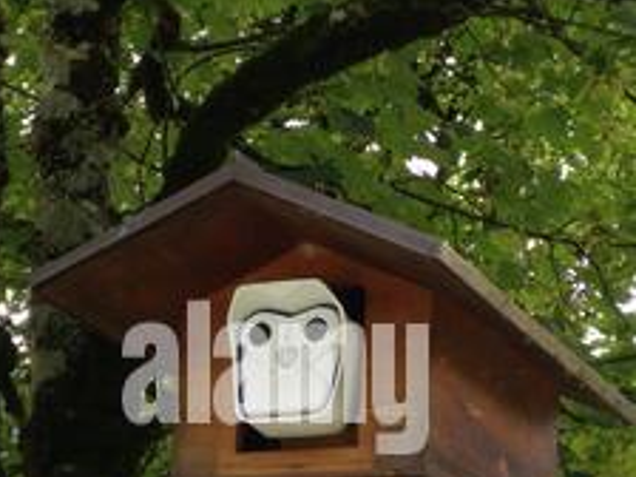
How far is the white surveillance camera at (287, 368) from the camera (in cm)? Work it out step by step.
Edge pixels: (298, 277), (298, 438)
True span ≈ 25.9 cm
Span in the image = 438 − 277 = 161 px
Focal length ≈ 1700 px
Depth = focal length × true span / span in the image = 1700 × 25.9 / 161 = 273.5 cm
